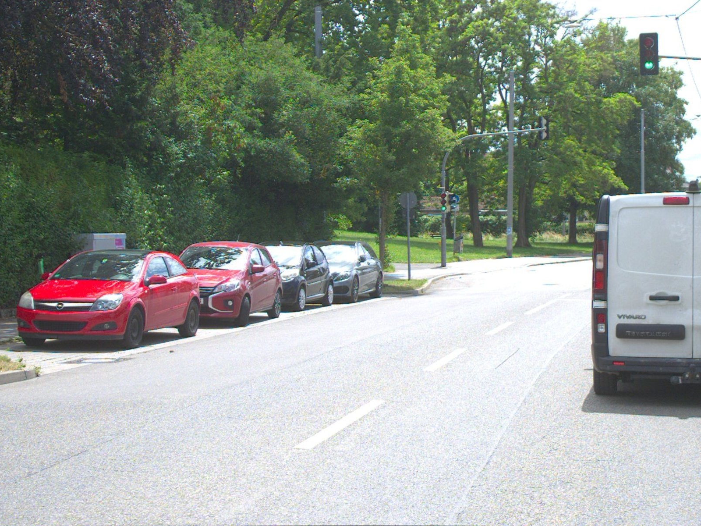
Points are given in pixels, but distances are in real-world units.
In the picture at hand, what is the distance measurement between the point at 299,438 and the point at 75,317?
1046 centimetres

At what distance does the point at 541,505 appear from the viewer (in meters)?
8.79

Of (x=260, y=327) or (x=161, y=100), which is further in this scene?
(x=161, y=100)

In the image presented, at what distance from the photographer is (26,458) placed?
10.5 m

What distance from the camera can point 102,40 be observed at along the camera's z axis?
28395 millimetres

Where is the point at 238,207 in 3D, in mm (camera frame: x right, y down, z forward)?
(-2983, -1471, 39812)

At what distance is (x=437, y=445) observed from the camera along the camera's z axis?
11011 mm

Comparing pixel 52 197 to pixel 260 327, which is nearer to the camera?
pixel 260 327

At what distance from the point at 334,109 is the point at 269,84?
6.75 ft

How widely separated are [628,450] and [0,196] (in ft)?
58.6

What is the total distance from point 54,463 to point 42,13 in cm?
1675

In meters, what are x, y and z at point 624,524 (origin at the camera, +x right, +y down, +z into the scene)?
(1.49, 1.42, 8.20)

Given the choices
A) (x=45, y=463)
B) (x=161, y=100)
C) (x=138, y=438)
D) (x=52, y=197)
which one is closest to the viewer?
(x=45, y=463)

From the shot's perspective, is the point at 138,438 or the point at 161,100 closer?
the point at 138,438

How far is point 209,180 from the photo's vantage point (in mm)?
37691

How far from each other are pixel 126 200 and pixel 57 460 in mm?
23004

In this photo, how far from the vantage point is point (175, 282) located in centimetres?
2243

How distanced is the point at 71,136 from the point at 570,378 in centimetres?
2074

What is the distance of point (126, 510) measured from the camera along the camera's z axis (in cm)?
842

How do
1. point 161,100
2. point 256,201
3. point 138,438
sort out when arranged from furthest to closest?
point 256,201
point 161,100
point 138,438

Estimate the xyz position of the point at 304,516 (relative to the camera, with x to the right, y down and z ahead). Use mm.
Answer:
(-254, 1393, 8329)

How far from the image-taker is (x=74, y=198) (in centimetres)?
2978

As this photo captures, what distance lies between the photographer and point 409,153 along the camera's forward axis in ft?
137
